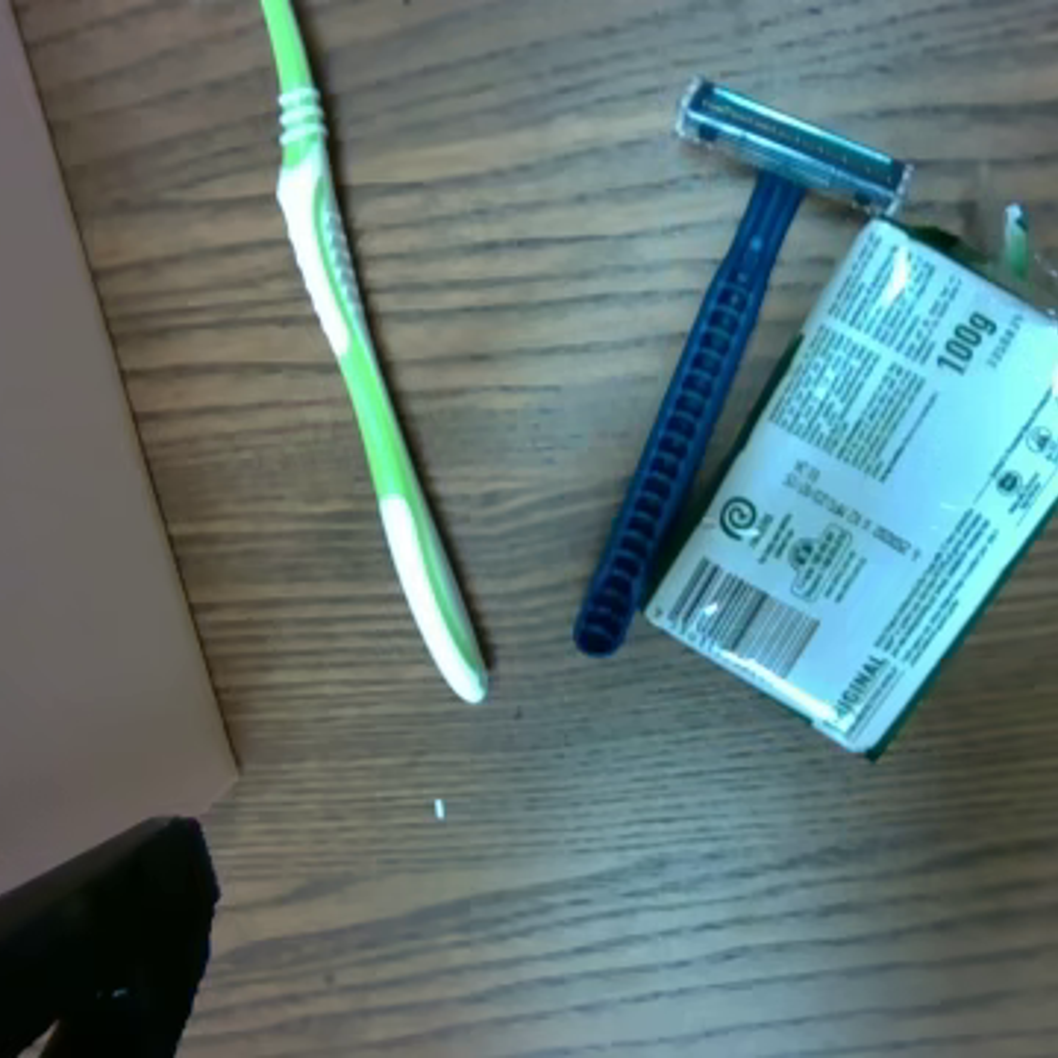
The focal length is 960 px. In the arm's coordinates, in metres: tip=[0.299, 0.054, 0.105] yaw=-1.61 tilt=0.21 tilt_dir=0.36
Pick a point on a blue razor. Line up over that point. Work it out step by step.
Blue razor: pixel (806, 160)
Spot straight below the gripper: (691, 600)
Offset right in the picture ≈ 0.019 m
Offset up in the picture ≈ 0.081 m
Picture right, in the arm's axes = (cos(yaw), sin(yaw)) = (cos(-1.61), sin(-1.61)) = (-0.039, -0.999)
Picture up, in the arm's axes = (-sin(yaw), cos(yaw)) = (0.999, -0.039)
Move = offset right × picture right + offset up × picture up = 0.019 × (-0.039, -0.999) + 0.081 × (0.999, -0.039) = (0.080, -0.022) m
New position = tip + move = (0.299, 0.054) + (0.080, -0.022) = (0.379, 0.032) m
Length of the move = √(0.080² + (-0.022)²) = 0.083 m
Already lined up (within 0.02 m)? 0.083 ≥ 0.02, so no
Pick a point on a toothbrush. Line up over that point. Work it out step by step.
Toothbrush: pixel (310, 201)
Spot straight below the gripper: (691, 600)
Offset right in the picture ≈ -0.079 m
Offset up in the picture ≈ 0.074 m
Picture right, in the arm's axes = (cos(yaw), sin(yaw)) = (cos(-1.61), sin(-1.61)) = (-0.039, -0.999)
Picture up, in the arm's axes = (-sin(yaw), cos(yaw)) = (0.999, -0.039)
Move = offset right × picture right + offset up × picture up = -0.079 × (-0.039, -0.999) + 0.074 × (0.999, -0.039) = (0.077, 0.076) m
New position = tip + move = (0.299, 0.054) + (0.077, 0.076) = (0.376, 0.130) m
Length of the move = √(0.077² + 0.076²) = 0.108 m
Already lined up (within 0.02 m)? 0.108 ≥ 0.02, so no
